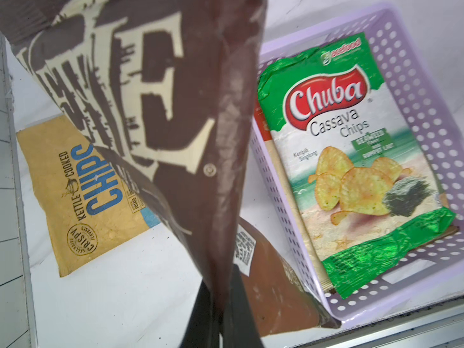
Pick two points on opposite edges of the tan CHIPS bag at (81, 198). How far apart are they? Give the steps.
Real span ~ 21.7 cm
Edges: (39, 124), (110, 249)
Span in pixels = sqrt((110 - 39)**2 + (249 - 124)**2) = 144 px
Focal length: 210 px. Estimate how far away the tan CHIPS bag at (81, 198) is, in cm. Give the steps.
Distance = focal length * real span / span in pixels = 210 * 21.7 / 144 = 31.6 cm
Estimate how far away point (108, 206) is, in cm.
32.2
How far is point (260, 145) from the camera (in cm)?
27.4
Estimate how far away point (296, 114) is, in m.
0.29
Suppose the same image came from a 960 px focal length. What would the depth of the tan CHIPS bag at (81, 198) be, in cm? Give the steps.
Distance = focal length * real span / span in pixels = 960 * 21.7 / 144 = 144.7 cm
